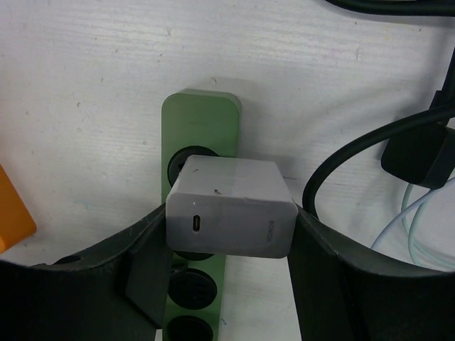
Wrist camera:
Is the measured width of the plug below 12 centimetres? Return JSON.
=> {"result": true}
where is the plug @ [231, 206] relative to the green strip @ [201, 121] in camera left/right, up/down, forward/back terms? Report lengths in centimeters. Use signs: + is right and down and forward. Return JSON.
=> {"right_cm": 1.8, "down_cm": 4.4, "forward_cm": -4.8}
